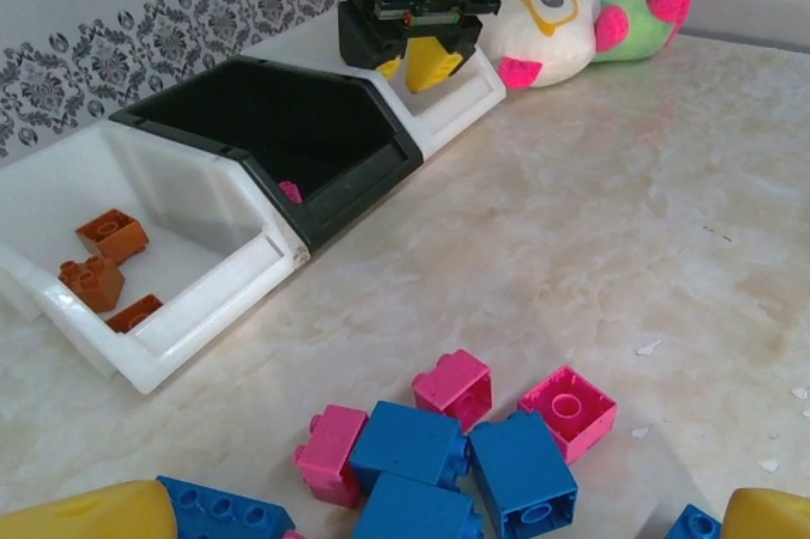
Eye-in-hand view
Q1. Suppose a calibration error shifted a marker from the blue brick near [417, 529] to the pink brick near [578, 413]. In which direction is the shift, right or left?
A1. Right

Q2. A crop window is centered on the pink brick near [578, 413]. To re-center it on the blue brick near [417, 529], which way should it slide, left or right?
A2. Left

